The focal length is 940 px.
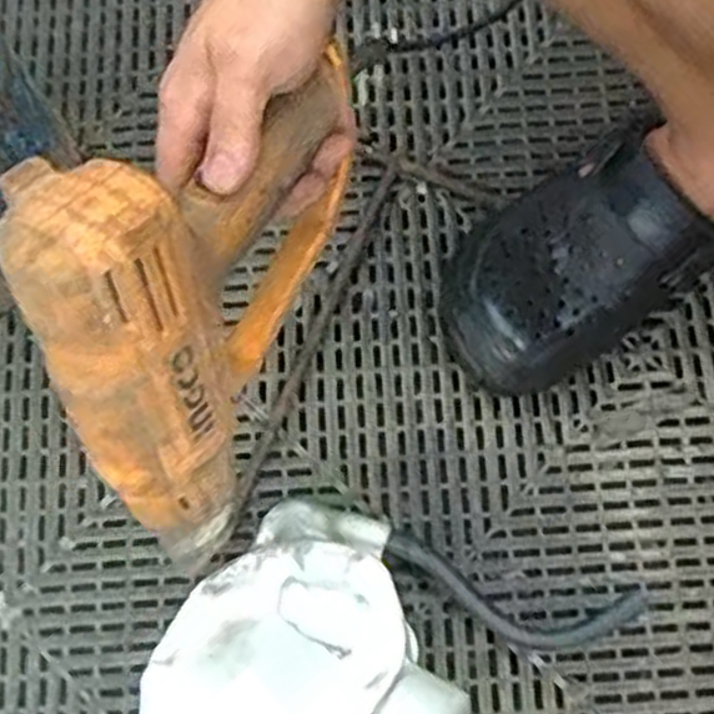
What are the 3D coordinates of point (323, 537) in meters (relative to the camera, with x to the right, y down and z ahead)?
(-0.020, 0.109, 0.572)

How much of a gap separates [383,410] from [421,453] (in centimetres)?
3.9

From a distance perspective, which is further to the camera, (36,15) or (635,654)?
(36,15)

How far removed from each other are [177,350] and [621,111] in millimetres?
434

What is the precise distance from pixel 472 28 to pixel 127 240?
447 millimetres

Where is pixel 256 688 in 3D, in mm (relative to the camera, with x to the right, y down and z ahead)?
(-56, 186, 530)

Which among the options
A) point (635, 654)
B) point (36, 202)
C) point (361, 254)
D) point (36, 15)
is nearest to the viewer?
point (36, 202)

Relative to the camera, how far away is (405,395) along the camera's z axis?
63.6 centimetres

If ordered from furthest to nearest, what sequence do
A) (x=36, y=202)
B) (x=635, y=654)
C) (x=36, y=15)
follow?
1. (x=36, y=15)
2. (x=635, y=654)
3. (x=36, y=202)

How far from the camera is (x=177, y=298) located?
38.9 cm

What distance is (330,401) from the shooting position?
0.638m

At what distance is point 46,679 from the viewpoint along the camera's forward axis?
0.594 metres

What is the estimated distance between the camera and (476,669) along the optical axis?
0.582m

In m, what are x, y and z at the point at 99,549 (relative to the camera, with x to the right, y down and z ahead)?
(-0.168, 0.126, 0.619)

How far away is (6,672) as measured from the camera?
59.9 centimetres

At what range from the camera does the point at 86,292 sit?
356mm

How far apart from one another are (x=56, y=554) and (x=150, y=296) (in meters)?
0.309

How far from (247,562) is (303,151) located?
24.9 centimetres

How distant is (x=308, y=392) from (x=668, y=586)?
264 mm

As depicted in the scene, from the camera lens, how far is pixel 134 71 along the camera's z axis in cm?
71.2

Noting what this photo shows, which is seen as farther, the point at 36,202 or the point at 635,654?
the point at 635,654

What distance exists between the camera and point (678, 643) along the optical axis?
57.8 centimetres

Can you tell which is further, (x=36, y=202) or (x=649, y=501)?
(x=649, y=501)
